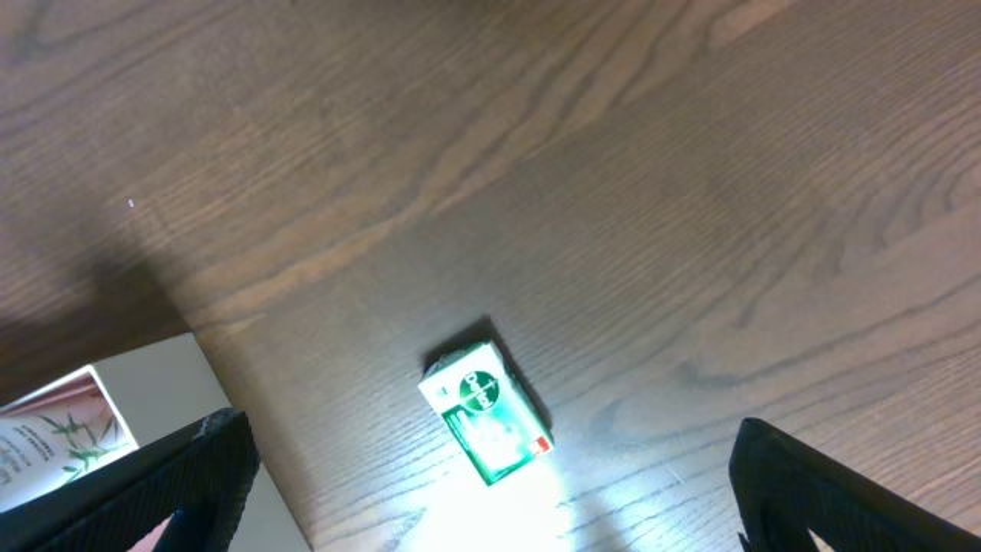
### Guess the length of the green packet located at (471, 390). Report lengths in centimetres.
8.8 cm, roughly.

